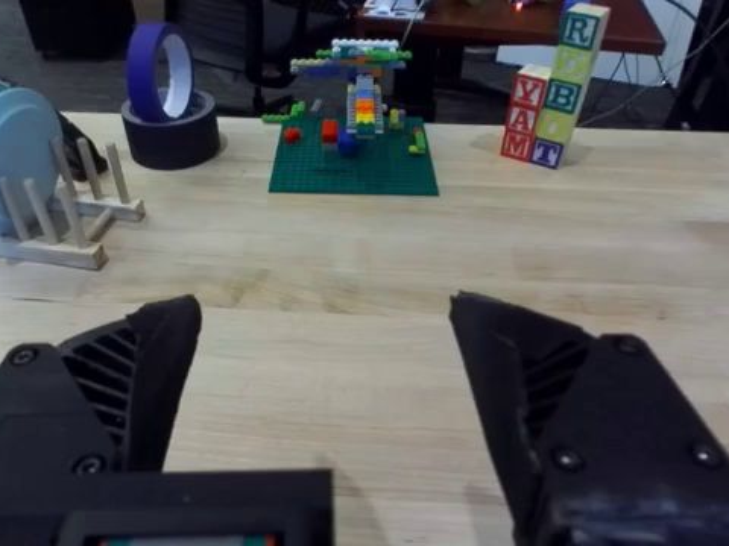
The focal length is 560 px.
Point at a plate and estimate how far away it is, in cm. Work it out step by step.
Position in the image: (14, 128)
Edge pixels: (3, 234), (13, 89)
Span in the image = √((13 − 3)² + (234 − 89)²) = 145 px
Actual span ≈ 11.1 cm
Distance from the camera = focal length × actual span / span in the image = 560 × 11.1 / 145 = 42.9 cm
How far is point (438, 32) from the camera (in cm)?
126.2
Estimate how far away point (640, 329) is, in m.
0.391
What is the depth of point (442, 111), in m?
2.545
